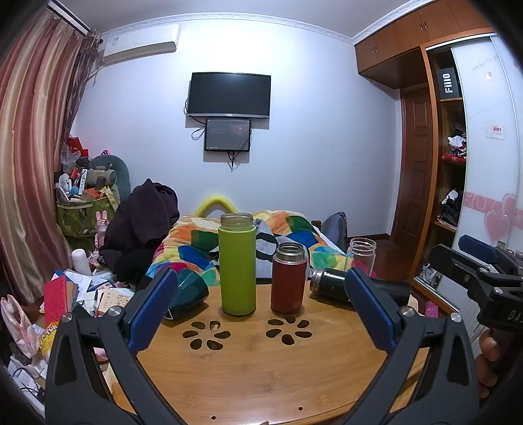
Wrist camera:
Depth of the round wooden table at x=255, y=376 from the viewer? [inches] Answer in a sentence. Looking through the camera, the round wooden table at x=255, y=376 is about 7.7 in away.
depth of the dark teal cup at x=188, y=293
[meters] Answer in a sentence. The z-distance from the camera to the dark teal cup at x=188, y=293 is 0.307 m.
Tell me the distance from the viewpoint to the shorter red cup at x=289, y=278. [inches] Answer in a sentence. The distance from the camera to the shorter red cup at x=289, y=278 is 12.5 in.
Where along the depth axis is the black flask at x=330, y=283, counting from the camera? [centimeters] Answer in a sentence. The range from the camera to the black flask at x=330, y=283 is 35.6 cm.
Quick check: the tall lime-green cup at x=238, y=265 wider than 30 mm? Yes
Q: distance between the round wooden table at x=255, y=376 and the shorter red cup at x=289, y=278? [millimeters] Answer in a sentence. As the crow flies, the round wooden table at x=255, y=376 to the shorter red cup at x=289, y=278 is 170 mm.
